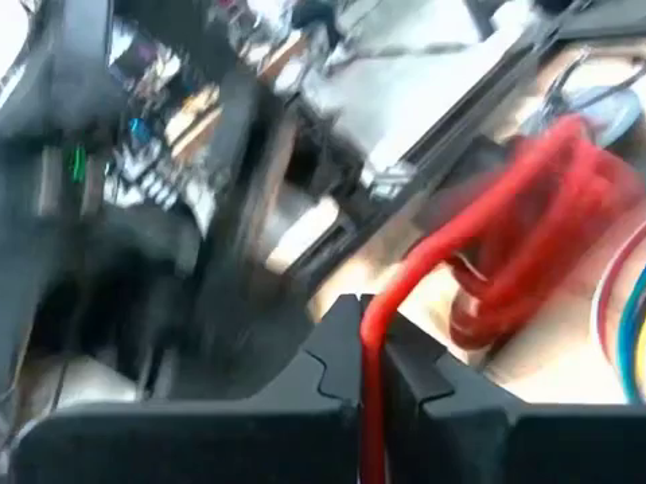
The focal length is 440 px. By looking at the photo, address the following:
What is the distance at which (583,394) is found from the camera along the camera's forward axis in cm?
31.2

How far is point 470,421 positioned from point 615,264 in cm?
38.0

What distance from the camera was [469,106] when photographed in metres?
0.641

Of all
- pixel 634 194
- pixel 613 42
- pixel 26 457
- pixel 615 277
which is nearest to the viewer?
pixel 26 457

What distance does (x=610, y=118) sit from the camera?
364 mm

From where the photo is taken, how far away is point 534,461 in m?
0.038

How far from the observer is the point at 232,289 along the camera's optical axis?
17.1 cm

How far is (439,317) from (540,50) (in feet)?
1.427

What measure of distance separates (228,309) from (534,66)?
62.6 centimetres

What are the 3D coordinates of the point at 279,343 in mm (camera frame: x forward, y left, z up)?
(170, 17, -39)

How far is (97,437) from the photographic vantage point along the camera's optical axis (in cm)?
3.4

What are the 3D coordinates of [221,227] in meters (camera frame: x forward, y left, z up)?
(0.175, 0.041, 0.006)

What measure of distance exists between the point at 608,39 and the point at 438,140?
0.795ft

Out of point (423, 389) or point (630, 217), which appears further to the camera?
point (630, 217)

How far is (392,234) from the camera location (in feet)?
1.914

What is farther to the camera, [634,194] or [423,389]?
[634,194]

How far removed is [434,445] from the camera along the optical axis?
2.38 inches
